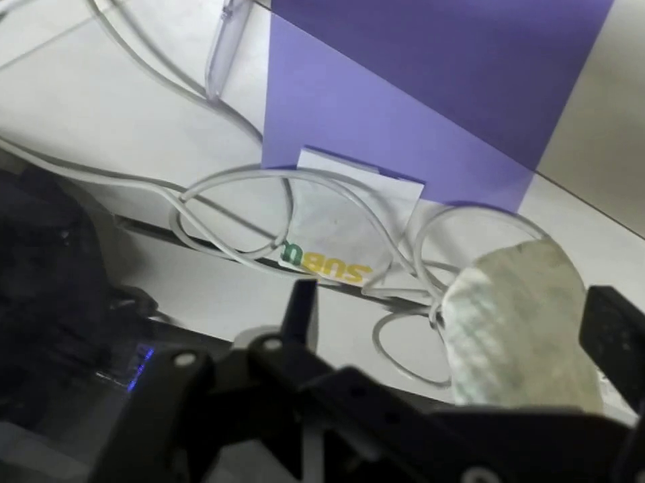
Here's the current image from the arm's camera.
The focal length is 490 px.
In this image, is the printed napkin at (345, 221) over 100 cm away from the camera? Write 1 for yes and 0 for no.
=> 0
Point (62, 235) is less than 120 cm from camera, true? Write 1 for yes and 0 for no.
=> 1
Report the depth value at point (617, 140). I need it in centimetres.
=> Roughly 41.9 cm
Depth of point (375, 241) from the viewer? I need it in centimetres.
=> Roughly 53.1 cm
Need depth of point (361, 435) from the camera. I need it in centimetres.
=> Roughly 8.1 cm
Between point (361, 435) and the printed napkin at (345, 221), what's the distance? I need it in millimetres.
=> Roughly 444 mm
